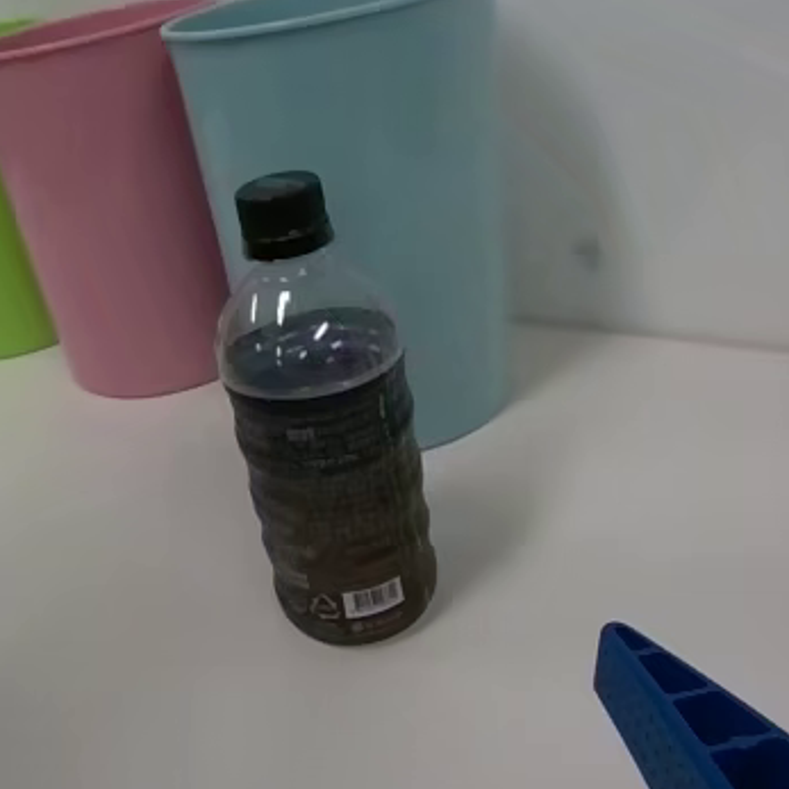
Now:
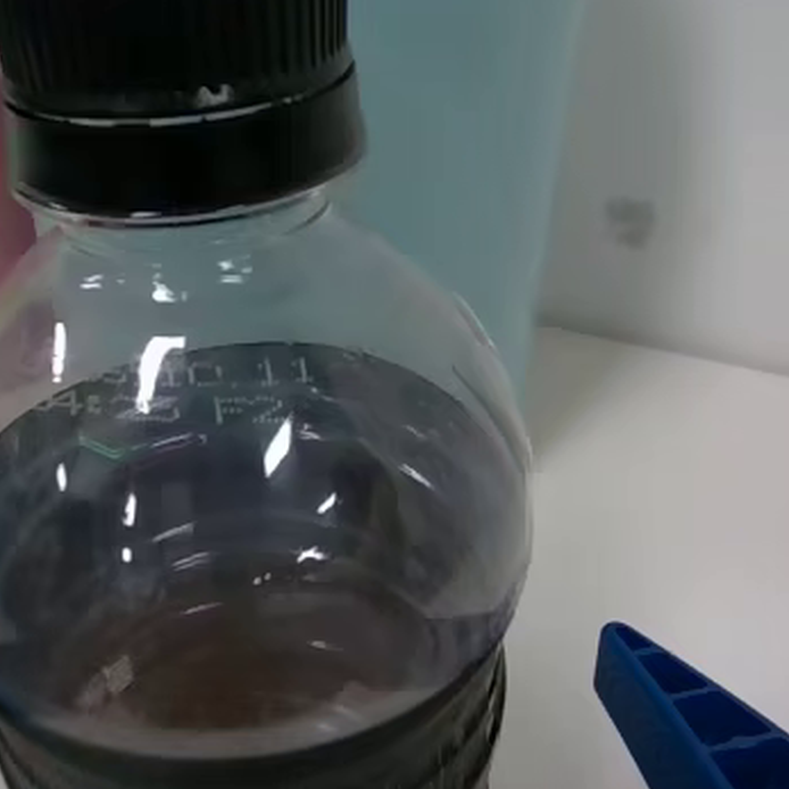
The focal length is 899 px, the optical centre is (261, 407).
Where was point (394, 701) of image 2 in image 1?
[352, 387]
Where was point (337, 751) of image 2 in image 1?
[337, 401]
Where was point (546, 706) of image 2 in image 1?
[503, 505]
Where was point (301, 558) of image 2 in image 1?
[324, 348]
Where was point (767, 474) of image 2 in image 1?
[663, 396]
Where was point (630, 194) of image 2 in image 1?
[583, 237]
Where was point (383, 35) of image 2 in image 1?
[383, 181]
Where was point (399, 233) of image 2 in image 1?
[405, 268]
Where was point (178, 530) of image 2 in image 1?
[291, 343]
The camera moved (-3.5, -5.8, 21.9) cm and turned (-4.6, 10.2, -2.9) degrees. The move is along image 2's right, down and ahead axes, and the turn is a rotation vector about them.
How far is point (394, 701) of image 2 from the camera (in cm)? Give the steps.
Same point in image 1: (352, 387)
Lens distortion: small
Corrected for the turn = (352, 387) rotated by (4.6, -10.2, 2.9) degrees = (194, 315)
Parallax in y = 315 − 701 = -386 px
Pixels from centre = 315 − 407 = -92 px
Depth = (focal length × move down − pixels from centre × move ahead) ÷ parallax = (899 × (-5.8) − (-92) × 21.9) ÷ (-386) = (-5214.2 − (-2014.8)) ÷ (-386) = -3199.4 ÷ (-386) = 8.3 cm
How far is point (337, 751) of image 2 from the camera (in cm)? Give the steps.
Same point in image 1: (337, 401)
Lens distortion: small
Corrected for the turn = (337, 401) rotated by (4.6, -10.2, 2.9) degrees = (179, 328)
Parallax in y = 328 − 751 = -423 px
Pixels from centre = 328 − 407 = -79 px
Depth = (focal length × move down − pixels from centre × move ahead) ÷ parallax = (899 × (-5.8) − (-79) × 21.9) ÷ (-423) = (-5214.2 − (-1730.1)) ÷ (-423) = -3484.1 ÷ (-423) = 8.2 cm
